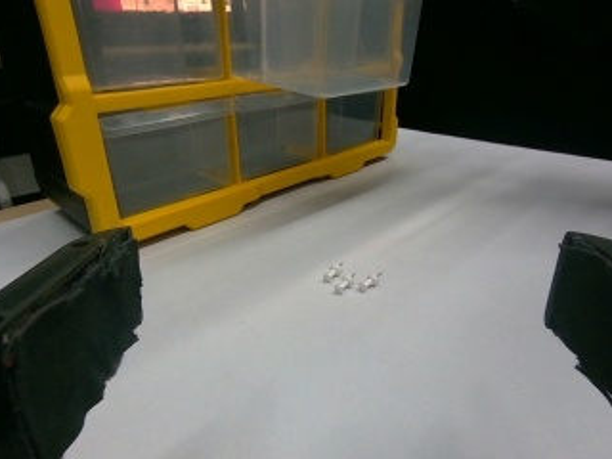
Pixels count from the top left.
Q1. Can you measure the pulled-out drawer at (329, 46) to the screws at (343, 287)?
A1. 0.168 m

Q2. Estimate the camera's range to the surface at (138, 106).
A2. 0.303 m

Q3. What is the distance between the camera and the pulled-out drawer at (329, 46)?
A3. 0.291 m

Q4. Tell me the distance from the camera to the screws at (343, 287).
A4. 0.283 m

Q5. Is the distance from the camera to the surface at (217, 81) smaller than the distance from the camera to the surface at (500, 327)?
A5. no

